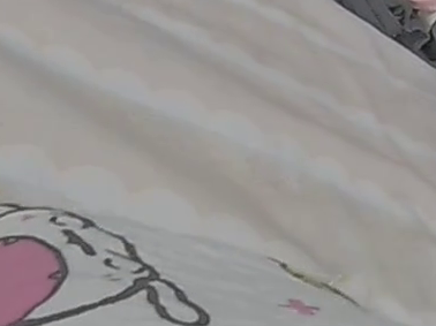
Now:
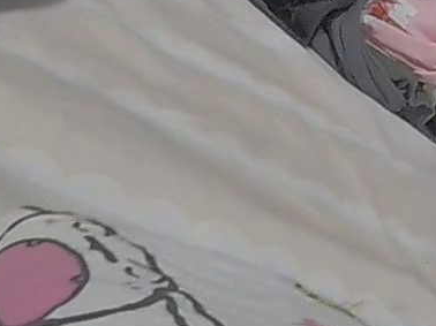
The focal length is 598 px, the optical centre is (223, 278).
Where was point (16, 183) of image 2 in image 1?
[53, 74]
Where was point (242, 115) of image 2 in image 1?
[250, 32]
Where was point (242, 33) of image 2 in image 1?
out of view
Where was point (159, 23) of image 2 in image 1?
out of view
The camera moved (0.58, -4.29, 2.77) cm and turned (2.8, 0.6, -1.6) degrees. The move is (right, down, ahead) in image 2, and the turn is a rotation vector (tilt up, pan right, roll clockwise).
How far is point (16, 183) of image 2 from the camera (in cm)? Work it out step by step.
Same point in image 1: (53, 74)
Lens distortion: too large to triangulate
Depth by eye ≈ 23.0 cm
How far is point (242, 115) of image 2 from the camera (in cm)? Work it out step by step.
Same point in image 1: (250, 32)
Lens distortion: too large to triangulate
Depth by eye ≈ 34.4 cm
